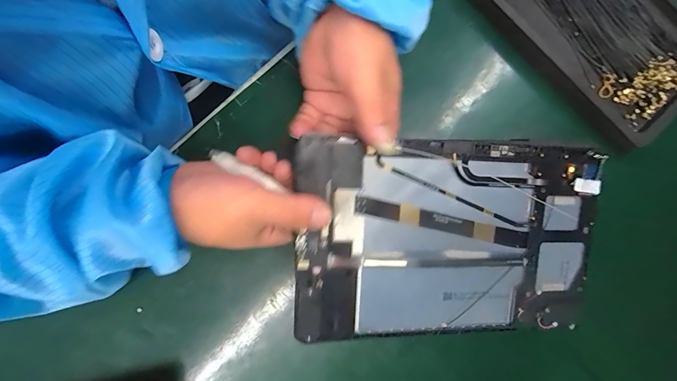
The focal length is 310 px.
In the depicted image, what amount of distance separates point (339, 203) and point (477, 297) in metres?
0.136

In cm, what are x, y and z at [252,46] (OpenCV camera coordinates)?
(-8.3, -13.8, 29.5)

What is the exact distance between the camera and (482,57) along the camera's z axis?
12.72 inches

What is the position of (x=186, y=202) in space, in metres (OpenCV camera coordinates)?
(-0.094, 0.007, 0.191)

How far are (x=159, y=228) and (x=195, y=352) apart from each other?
14.8 cm

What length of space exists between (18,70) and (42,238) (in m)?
0.090

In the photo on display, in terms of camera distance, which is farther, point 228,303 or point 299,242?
point 228,303

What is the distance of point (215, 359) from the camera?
0.267 m

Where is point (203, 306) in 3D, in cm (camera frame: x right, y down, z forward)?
(-11.9, 10.1, 27.0)

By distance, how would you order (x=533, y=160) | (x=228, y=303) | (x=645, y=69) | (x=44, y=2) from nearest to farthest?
(x=44, y=2), (x=533, y=160), (x=228, y=303), (x=645, y=69)

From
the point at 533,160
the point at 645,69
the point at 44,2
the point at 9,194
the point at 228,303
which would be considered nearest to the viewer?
the point at 44,2

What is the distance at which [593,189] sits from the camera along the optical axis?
0.248 meters

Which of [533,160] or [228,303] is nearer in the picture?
[533,160]

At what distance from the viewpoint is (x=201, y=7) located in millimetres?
221

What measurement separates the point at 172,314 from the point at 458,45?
383 millimetres

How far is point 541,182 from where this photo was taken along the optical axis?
0.775 ft

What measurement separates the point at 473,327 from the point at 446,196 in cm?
11.2

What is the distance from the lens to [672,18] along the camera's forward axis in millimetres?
320

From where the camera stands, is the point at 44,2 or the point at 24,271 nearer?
the point at 44,2

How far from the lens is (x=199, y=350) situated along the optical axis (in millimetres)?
266

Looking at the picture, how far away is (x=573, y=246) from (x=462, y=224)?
0.102 m

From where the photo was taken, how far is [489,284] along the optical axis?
24.3cm

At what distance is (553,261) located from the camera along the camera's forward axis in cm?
25.3
